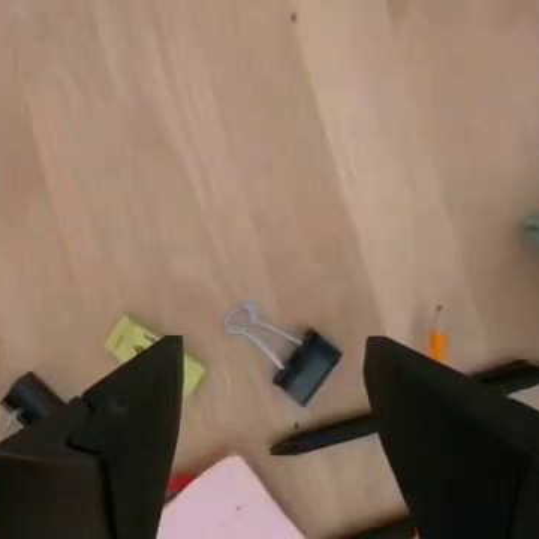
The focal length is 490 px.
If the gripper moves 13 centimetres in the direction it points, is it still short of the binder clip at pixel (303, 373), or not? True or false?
False

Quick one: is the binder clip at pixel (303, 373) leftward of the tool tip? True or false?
False

